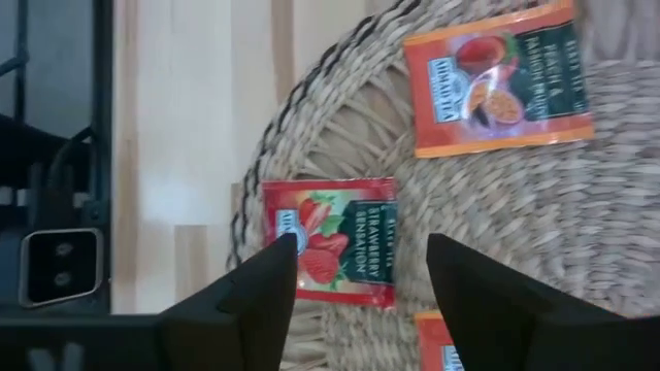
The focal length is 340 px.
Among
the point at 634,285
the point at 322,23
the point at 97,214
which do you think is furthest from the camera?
the point at 97,214

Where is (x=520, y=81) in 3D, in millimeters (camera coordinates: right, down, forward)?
(88, -49, 155)

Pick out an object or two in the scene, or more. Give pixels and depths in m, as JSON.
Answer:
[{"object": "strawberry sachet", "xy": [335, 253], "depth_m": 0.174}]

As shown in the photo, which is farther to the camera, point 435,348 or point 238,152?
point 238,152

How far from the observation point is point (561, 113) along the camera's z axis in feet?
0.490

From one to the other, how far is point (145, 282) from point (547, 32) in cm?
26.8

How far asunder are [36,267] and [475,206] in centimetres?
24.1

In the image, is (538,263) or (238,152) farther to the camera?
(238,152)

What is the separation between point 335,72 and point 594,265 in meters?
0.156

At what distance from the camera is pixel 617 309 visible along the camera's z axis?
5.68 inches

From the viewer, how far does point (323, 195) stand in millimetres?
178

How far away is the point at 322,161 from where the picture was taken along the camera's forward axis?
18.6cm

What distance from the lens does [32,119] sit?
258mm

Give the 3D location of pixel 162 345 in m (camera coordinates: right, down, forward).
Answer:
(-0.019, 0.018, 0.037)

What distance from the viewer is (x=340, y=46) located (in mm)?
186

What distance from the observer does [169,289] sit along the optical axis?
214 mm

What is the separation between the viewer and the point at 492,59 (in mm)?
159

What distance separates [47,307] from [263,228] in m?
0.132
